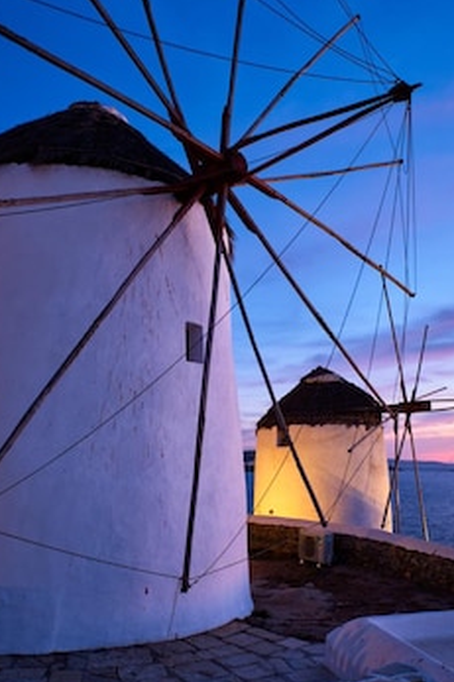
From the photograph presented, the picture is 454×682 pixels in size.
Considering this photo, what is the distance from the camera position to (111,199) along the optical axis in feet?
23.8

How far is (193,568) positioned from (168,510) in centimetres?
76

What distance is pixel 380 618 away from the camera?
5.62 meters

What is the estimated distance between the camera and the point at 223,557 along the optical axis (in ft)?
25.2

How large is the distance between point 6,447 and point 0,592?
1.47 m

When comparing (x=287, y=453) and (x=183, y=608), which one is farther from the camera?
(x=287, y=453)

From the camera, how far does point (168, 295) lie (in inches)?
295

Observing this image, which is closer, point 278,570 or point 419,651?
point 419,651

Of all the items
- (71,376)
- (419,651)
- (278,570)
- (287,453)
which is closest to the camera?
(419,651)

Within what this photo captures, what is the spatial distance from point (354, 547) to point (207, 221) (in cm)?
651

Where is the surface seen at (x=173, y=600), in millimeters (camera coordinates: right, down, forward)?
(-564, 2794, 7040)

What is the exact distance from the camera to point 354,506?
65.0 ft

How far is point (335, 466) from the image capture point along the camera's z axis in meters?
19.7

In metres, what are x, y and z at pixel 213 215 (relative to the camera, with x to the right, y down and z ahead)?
(-0.18, -1.68, 8.06)

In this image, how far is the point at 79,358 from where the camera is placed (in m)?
6.76

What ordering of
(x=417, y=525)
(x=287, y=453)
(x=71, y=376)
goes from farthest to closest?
1. (x=417, y=525)
2. (x=287, y=453)
3. (x=71, y=376)

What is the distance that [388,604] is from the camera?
8.54 meters

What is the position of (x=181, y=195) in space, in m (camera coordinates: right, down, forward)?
(-0.56, -1.85, 7.69)

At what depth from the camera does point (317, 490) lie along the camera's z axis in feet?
64.7

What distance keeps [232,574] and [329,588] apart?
8.05 feet

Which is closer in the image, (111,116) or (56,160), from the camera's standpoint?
(56,160)

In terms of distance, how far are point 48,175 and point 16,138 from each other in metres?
0.86

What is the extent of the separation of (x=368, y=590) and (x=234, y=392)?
367 cm
